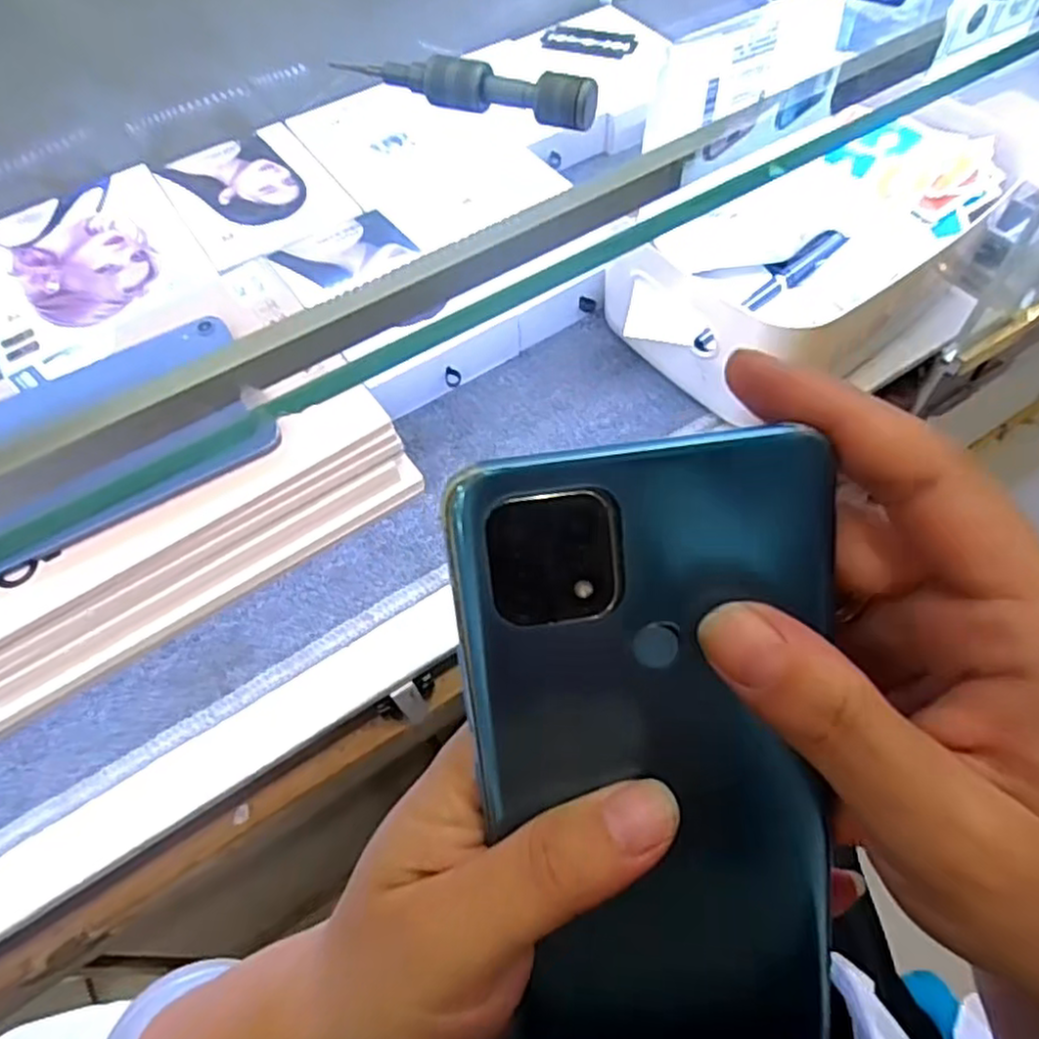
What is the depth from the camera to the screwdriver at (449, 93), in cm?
26.9
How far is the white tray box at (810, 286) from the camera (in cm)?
55.1
